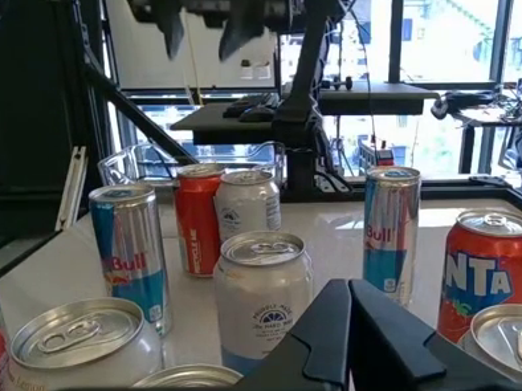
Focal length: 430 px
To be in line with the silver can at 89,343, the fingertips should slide 10.8 cm left.
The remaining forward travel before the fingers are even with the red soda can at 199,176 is 34.2 cm.
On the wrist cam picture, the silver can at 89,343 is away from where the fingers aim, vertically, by 5.9 cm down.
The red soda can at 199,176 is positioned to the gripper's left.
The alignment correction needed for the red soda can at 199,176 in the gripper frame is 12.8 cm left and 5.7 cm down.
